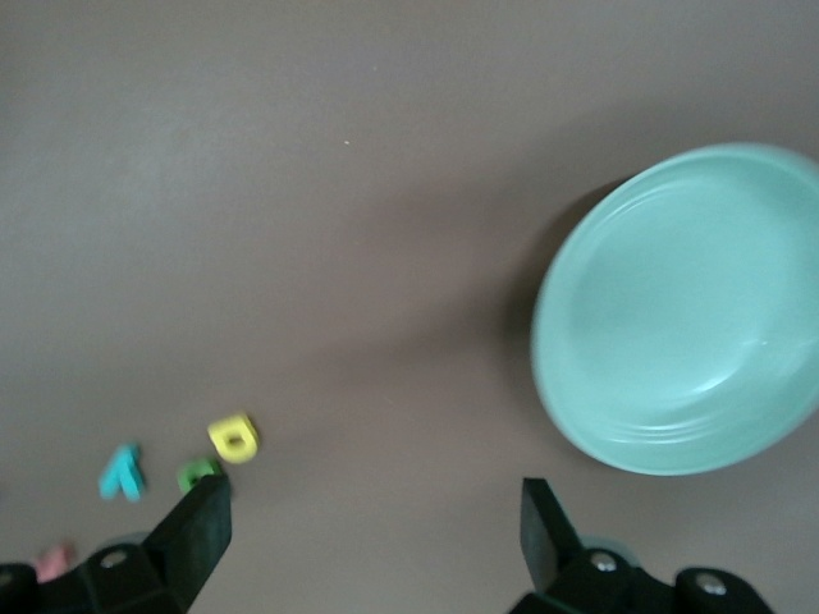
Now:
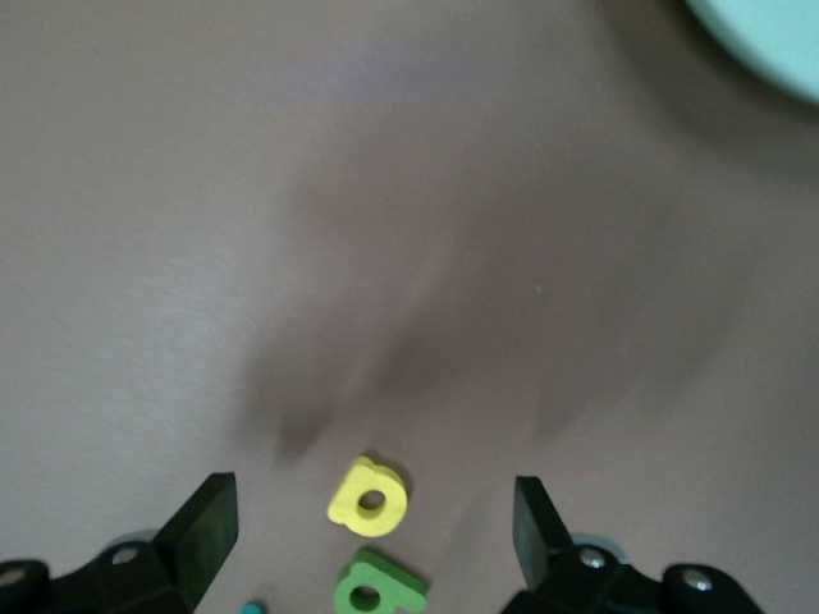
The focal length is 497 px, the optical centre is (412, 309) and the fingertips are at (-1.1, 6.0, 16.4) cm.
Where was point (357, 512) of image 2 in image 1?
[226, 445]
